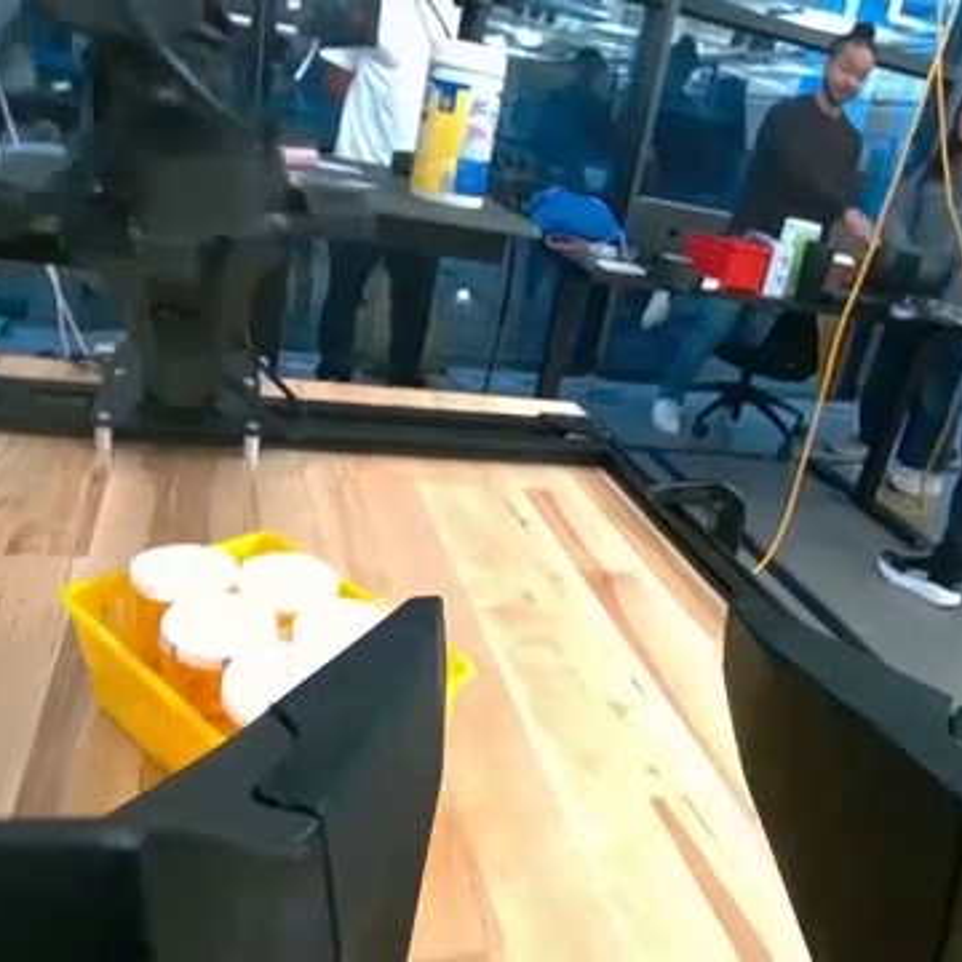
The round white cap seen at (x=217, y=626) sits 34.8 cm from the camera.
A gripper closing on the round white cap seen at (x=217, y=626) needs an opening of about 4.4 cm.
